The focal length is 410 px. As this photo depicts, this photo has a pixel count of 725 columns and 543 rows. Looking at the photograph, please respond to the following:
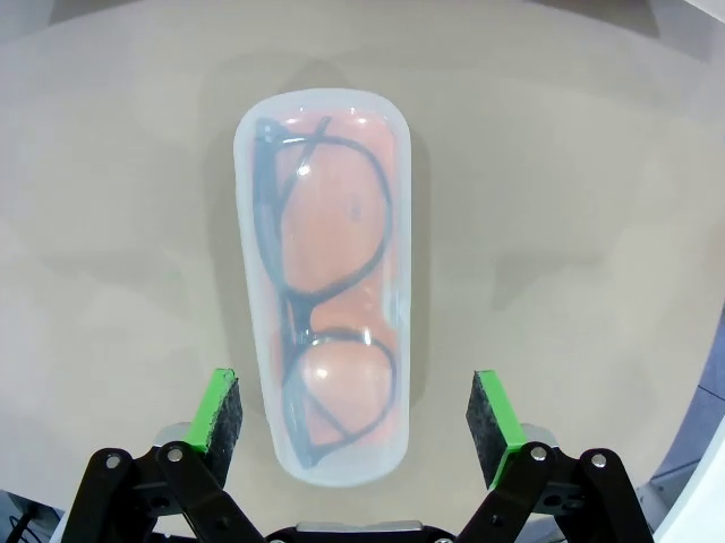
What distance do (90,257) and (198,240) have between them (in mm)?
58

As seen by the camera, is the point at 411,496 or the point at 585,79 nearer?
the point at 585,79

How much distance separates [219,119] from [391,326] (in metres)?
0.114

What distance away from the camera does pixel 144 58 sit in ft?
0.443

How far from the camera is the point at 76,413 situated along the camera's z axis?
186 millimetres

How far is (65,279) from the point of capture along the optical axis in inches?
6.38

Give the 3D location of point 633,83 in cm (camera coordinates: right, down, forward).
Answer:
(13.0, -9.4, 15.0)

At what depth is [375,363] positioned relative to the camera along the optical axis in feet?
0.598

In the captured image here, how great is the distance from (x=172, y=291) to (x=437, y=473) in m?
0.171

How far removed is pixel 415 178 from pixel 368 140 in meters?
0.024

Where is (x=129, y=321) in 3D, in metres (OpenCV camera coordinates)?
(-0.110, 0.021, 0.171)

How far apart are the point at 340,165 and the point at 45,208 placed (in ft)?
0.465

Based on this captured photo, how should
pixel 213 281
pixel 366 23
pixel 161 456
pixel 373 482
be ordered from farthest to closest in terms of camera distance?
pixel 373 482 → pixel 213 281 → pixel 366 23 → pixel 161 456

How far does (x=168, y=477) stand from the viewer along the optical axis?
0.080m

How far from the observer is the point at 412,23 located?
0.140m

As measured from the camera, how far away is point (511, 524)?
69 millimetres

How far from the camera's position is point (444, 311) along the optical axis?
0.592 ft

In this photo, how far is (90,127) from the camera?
0.464 ft

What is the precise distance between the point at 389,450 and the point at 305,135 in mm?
156

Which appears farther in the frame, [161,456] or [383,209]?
[383,209]

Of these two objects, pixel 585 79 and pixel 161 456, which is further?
pixel 585 79

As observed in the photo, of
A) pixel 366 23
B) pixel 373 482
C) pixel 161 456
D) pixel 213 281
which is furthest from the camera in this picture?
pixel 373 482

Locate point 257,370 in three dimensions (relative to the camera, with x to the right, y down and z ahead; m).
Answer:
(-0.049, 0.043, 0.184)
